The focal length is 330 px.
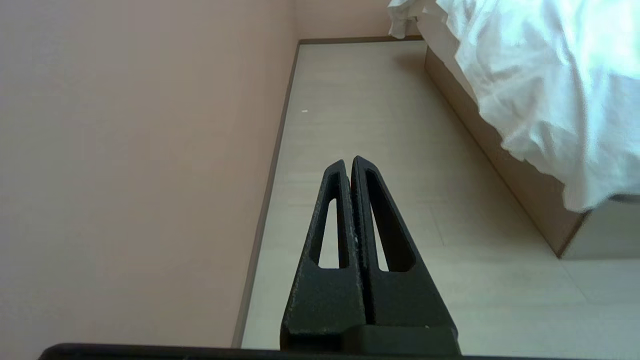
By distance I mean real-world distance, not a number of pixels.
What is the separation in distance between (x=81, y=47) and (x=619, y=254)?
1277 mm

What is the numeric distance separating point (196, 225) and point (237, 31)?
559mm

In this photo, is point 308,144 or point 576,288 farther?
point 308,144

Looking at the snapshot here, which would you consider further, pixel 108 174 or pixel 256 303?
pixel 256 303

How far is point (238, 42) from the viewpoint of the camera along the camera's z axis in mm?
862

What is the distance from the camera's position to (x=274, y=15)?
4.868 feet

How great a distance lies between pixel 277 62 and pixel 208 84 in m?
0.962

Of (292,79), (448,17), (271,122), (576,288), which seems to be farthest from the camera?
(292,79)

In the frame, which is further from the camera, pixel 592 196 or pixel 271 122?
pixel 271 122

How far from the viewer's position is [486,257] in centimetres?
95.3

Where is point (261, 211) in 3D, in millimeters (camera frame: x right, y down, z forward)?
(-191, 84, 1077)

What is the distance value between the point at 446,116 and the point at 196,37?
1383 mm

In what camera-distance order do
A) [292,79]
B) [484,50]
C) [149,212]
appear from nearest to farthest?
[149,212] → [484,50] → [292,79]

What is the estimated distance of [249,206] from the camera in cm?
93.6

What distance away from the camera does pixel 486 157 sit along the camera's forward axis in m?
1.345

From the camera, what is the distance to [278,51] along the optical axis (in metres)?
1.565

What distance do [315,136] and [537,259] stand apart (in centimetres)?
99.6

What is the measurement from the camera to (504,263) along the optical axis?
3.055 feet

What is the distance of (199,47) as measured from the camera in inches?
23.44

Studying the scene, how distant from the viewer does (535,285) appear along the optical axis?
869mm

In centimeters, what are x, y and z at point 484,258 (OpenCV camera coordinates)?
(48.6, 21.3, 94.7)

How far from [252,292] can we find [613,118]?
0.866m

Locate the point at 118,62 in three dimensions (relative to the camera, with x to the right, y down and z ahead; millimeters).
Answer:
(-225, -139, 361)
